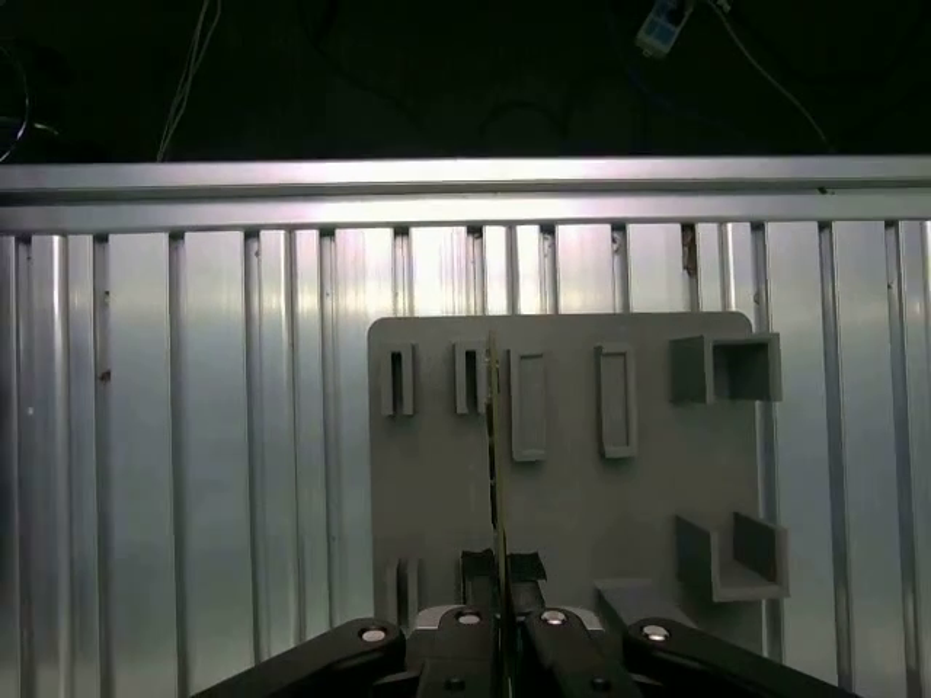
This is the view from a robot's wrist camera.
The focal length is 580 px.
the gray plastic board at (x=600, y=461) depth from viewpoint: 0.304 m
